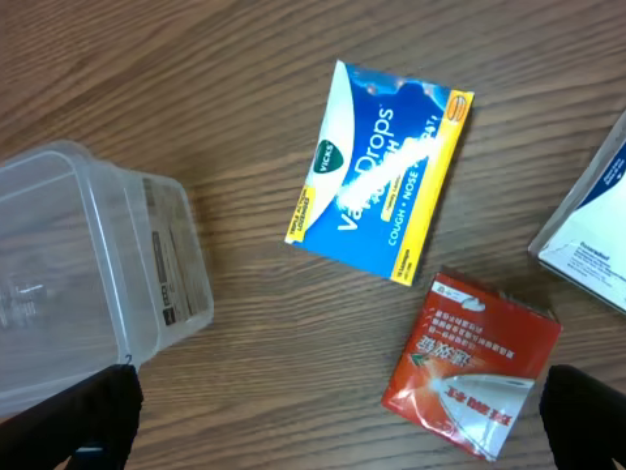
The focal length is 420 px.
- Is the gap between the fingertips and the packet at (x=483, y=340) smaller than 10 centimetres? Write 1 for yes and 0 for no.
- 0
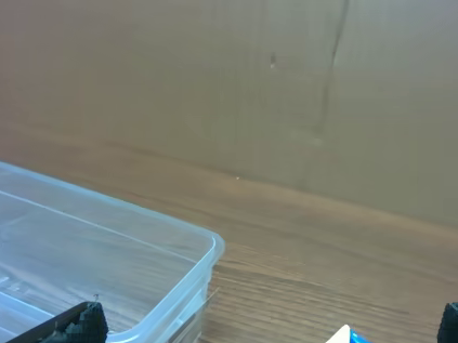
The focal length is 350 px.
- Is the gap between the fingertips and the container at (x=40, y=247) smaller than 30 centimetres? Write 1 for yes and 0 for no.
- 0
